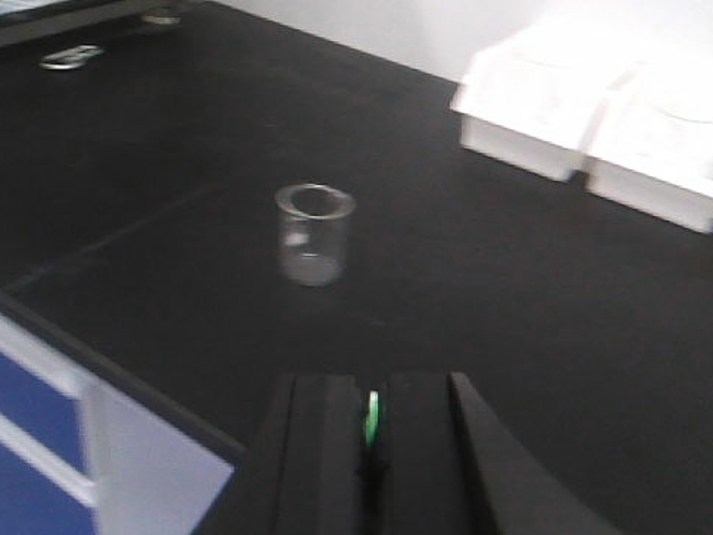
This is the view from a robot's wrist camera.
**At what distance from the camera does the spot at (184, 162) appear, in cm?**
79.8 cm

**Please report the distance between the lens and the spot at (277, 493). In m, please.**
0.092 m

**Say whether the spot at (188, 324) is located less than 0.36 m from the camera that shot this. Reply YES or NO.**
NO

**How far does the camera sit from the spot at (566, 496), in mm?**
88 mm

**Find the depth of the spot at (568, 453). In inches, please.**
20.3 in

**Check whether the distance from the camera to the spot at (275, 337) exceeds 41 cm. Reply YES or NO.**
YES

